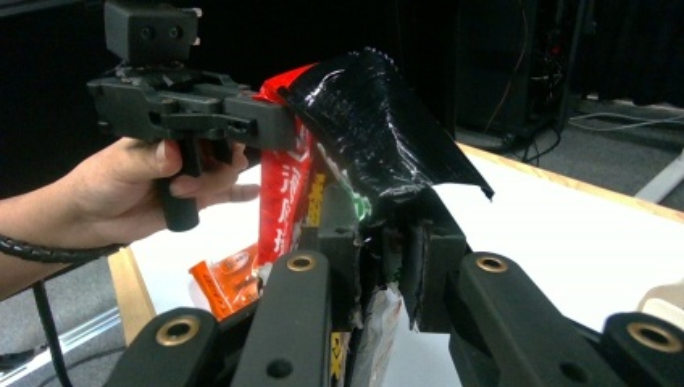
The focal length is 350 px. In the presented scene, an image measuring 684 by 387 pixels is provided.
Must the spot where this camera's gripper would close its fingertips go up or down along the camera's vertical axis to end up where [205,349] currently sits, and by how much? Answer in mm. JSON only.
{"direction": "down", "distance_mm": 17}

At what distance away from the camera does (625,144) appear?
5.172 ft

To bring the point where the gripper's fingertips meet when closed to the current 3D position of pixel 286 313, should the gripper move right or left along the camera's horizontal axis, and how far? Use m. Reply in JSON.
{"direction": "left", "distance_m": 0.018}

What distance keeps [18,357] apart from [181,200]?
1.444 metres

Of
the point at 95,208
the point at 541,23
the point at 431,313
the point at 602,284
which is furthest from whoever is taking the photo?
the point at 541,23

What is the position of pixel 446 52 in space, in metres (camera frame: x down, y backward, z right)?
(-0.573, -1.425, 0.427)

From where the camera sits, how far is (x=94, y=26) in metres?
0.959

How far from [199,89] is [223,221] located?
35.9cm

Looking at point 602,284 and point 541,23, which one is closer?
point 602,284

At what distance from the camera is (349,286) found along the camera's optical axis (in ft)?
0.255

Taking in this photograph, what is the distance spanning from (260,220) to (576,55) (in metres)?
1.606

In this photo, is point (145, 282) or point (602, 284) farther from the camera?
point (145, 282)

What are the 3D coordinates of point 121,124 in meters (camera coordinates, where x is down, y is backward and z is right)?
(-0.039, -0.199, -0.125)

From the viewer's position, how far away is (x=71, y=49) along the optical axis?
943 mm

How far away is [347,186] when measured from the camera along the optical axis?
90mm

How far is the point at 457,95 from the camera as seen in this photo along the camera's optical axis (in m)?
1.562

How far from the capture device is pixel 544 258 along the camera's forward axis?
37.6cm

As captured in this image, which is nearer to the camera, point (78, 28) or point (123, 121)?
point (123, 121)

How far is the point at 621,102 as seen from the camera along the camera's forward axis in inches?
72.66

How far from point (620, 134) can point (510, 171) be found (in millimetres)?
1572

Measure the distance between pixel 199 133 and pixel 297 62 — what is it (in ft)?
4.066

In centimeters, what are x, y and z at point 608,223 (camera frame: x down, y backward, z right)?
(3.5, -40.0, 30.8)

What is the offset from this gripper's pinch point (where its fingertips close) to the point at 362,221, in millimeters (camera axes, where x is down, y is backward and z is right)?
(0, 29, -4)

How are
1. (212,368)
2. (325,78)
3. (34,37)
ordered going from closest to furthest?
1. (212,368)
2. (325,78)
3. (34,37)

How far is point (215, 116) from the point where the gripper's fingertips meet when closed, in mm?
110

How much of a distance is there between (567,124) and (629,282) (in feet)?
5.774

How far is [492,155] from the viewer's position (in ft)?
1.905
